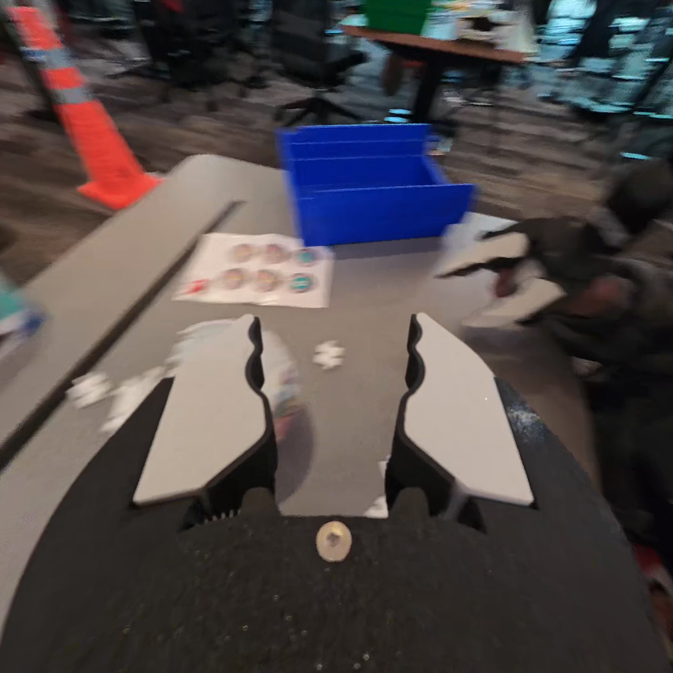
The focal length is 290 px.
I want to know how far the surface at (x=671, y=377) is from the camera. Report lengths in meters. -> 0.311m, roughly.
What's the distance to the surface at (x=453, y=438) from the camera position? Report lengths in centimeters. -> About 7.0cm from the camera.
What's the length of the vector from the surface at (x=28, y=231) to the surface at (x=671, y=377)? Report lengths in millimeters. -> They're about 2251mm apart.
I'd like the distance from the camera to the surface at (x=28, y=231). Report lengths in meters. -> Estimated at 1.450m.
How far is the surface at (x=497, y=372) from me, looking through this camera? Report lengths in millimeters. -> Around 377mm.
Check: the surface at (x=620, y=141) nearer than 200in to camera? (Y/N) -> Y
